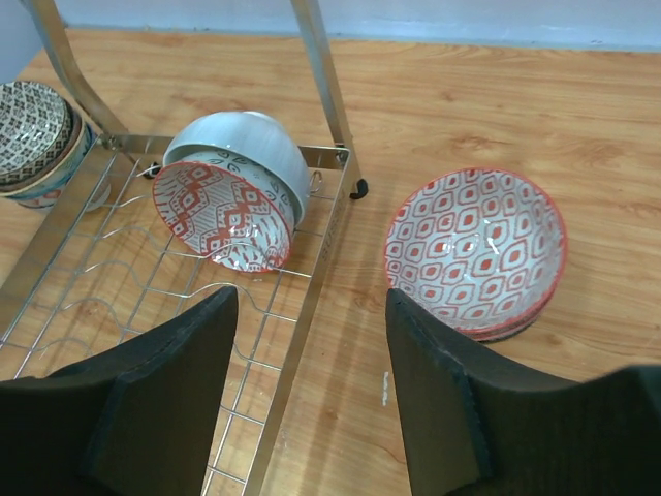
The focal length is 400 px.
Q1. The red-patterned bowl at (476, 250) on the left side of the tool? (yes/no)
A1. no

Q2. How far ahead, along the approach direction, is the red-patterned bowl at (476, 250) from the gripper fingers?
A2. 11.6 centimeters

